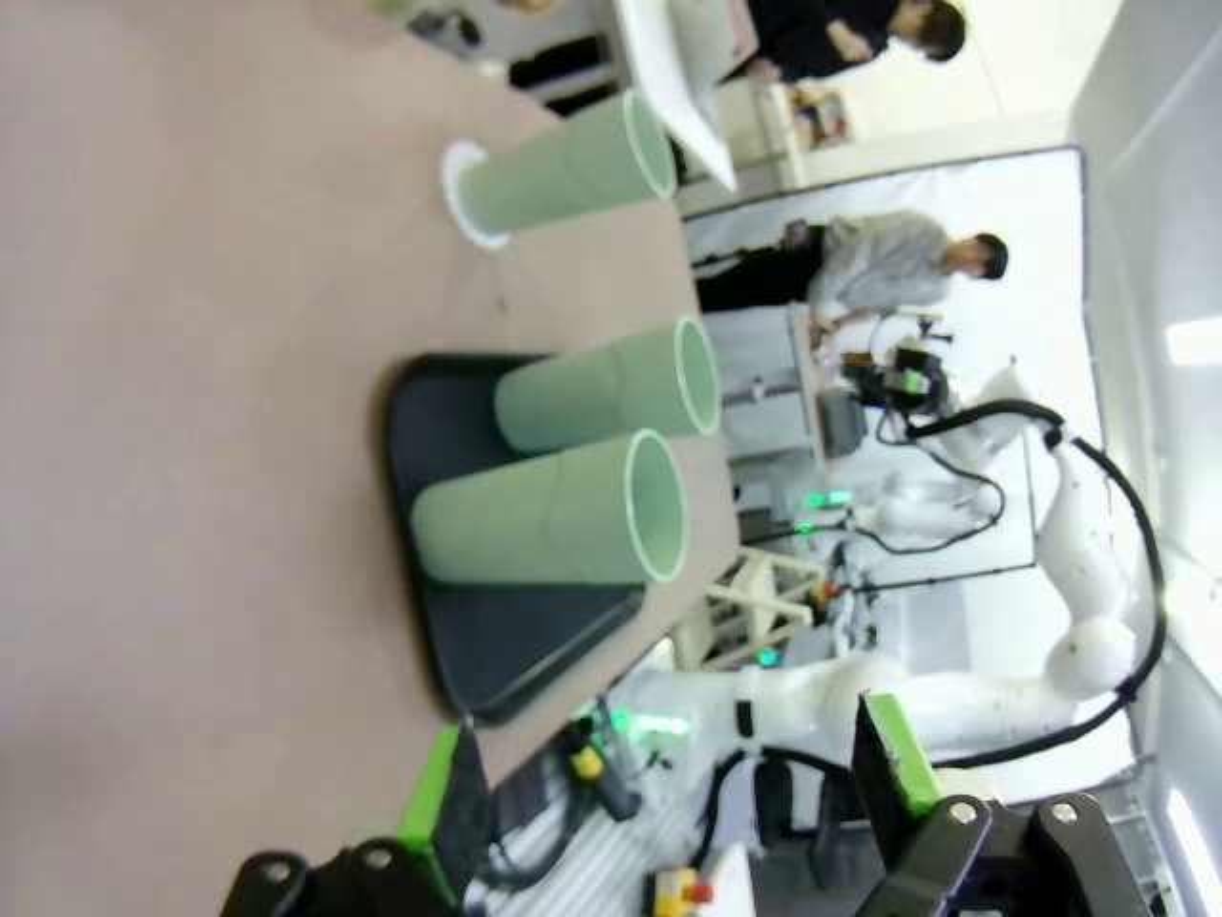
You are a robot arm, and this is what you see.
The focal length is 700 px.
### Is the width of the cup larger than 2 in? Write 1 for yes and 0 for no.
1

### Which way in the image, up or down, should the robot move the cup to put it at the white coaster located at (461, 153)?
up

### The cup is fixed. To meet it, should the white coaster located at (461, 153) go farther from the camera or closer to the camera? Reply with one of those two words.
closer

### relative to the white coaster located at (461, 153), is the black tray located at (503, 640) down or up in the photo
down

